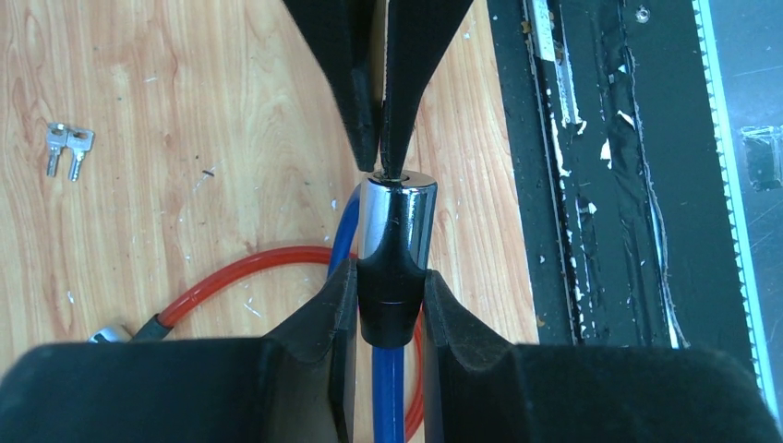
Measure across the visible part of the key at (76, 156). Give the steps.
Real span: about 4.1 cm
Edge pixels: (73, 181), (81, 129)
Span in the image = sqrt((81 - 73)^2 + (181 - 129)^2) = 53 px
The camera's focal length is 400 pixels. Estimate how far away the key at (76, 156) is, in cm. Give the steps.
Depth = focal length * real span / span in the image = 400 * 4.1 / 53 = 30.9 cm
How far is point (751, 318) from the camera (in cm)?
28.3
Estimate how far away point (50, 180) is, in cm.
31.0
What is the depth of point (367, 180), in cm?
12.1
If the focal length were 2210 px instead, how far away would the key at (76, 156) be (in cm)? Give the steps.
Depth = focal length * real span / span in the image = 2210 * 4.1 / 53 = 171.0 cm
